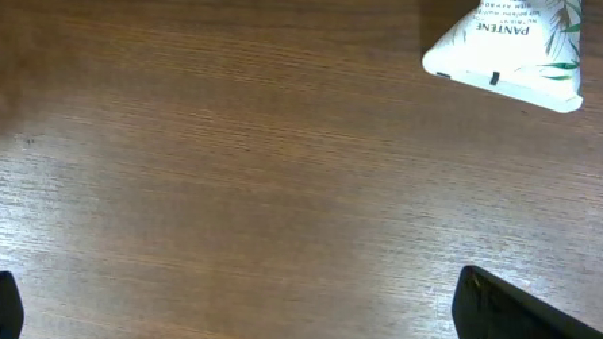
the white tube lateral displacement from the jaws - Right: 12.6 cm
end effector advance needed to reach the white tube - 13.1 cm
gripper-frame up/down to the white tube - Up: 1.9 cm
